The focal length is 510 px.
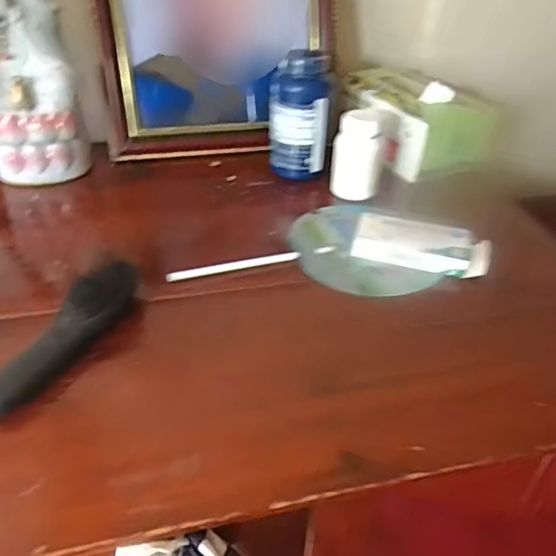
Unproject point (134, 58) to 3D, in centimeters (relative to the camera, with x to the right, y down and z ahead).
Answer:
(-19.2, -29.3, 67.7)

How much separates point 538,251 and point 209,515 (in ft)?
1.477

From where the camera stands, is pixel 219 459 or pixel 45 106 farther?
pixel 45 106

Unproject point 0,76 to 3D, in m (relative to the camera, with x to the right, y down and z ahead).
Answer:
(-0.331, -0.240, 0.602)

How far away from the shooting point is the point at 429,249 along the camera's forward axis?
51.5cm

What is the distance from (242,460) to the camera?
34.2 centimetres

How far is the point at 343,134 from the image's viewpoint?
1.974ft

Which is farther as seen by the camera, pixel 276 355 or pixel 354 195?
pixel 354 195

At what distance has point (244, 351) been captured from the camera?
41.3 centimetres

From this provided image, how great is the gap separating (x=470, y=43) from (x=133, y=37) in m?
0.563

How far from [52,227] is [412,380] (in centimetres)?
51.5

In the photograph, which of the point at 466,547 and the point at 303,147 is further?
the point at 466,547

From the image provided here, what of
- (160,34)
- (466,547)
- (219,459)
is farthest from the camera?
(466,547)

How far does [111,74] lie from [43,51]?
4.07 inches

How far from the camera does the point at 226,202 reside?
0.659m

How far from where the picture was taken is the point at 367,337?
0.429 metres

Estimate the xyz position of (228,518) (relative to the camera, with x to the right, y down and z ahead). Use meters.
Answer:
(-0.031, 0.150, 0.315)

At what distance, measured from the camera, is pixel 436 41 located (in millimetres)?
854

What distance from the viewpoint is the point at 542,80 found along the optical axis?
0.904 metres

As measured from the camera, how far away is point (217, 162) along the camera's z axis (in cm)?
71.6

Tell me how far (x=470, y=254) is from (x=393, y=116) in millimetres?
249

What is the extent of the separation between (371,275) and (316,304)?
75 millimetres

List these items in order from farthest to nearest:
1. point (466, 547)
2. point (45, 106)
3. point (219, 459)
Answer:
1. point (466, 547)
2. point (45, 106)
3. point (219, 459)
